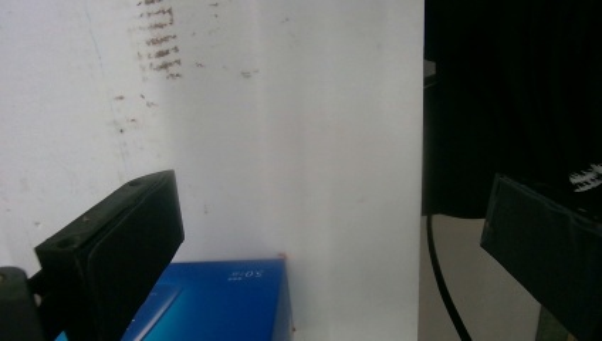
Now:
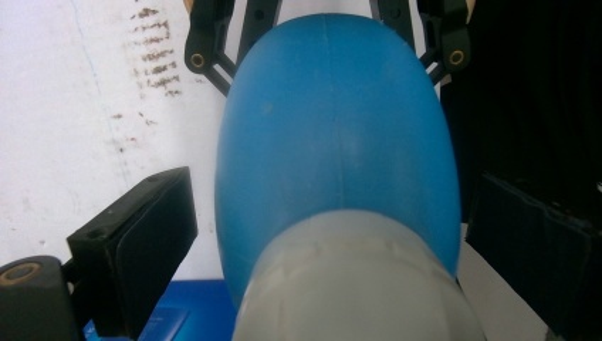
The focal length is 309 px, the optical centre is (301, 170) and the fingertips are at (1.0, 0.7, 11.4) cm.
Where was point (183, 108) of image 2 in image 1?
[184, 91]
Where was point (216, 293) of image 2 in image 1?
[210, 273]
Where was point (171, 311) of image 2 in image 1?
[164, 288]
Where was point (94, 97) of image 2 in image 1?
[98, 79]
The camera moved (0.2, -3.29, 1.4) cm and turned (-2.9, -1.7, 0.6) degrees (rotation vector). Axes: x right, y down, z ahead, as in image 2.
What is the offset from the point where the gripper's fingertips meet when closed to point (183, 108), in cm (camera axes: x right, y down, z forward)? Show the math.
Same point in image 1: (184, 91)
Lens distortion: small
With the camera's turn undone = (184, 91) rotated by (2.9, 1.7, -0.6) degrees = (192, 76)
Shift in y = 76 - 108 = -32 px
Pixels from centre = 76 - 170 = -94 px
Depth = (focal length * move down - pixels from centre * move ahead) / shift = (309 * (-3.29) - (-94) * 1.4) / (-32) = (-1016.61 - (-131.6)) / (-32) = -885.01 / (-32) = 27.7 cm
Right of the camera = (x - centre x) * depth / focal length = (183 - 301) * 27.7 / 309 = -10.6 cm
Down from the camera = (y - centre y) * depth / focal length = (108 - 170) * 27.7 / 309 = -5.6 cm
From the fingertips = (right, down, depth) - fingertips = (-10.6, -5.6, 27.7) - (1.0, 0.7, 11.4) = (-11.6, -6.3, 16.3) cm
Is that point where the fingertips would close? no
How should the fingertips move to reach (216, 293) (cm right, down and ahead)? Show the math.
Same point in image 1: (210, 273)
Lens distortion: small
With the camera's turn undone = (210, 273) rotated by (2.9, 1.7, -0.6) degrees = (222, 256)
Shift in y = 256 - 293 = -37 px
Pixels from centre = 256 - 170 = 86 px
Depth = (focal length * move down - pixels from centre * move ahead) / shift = (309 * (-3.29) - 86 * 1.4) / (-37) = (-1016.61 - 120.4) / (-37) = -1137.01 / (-37) = 30.7 cm
Right of the camera = (x - centre x) * depth / focal length = (216 - 301) * 30.7 / 309 = -8.4 cm
Down from the camera = (y - centre y) * depth / focal length = (293 - 170) * 30.7 / 309 = 12.2 cm
From the fingertips = (right, down, depth) - fingertips = (-8.4, 12.2, 30.7) - (1.0, 0.7, 11.4) = (-9.4, 11.5, 19.3) cm
Is that point where the fingertips would close? no
